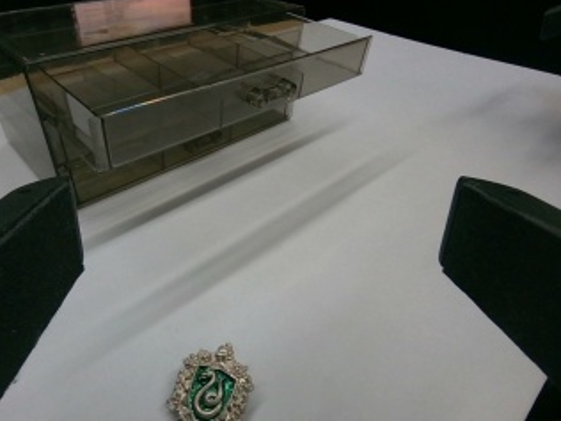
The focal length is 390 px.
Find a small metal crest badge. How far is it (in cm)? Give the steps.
Position in the image: (212, 384)
Opposite edges: (176, 381), (251, 381)
Apparent size = 251 - 176 = 75 px
Real size: about 3.4 cm
Depth = focal length * real size / apparent size = 390 * 3.4 / 75 = 17.7 cm
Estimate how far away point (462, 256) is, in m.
0.09
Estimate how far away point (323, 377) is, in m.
0.18
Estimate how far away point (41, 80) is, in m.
0.21
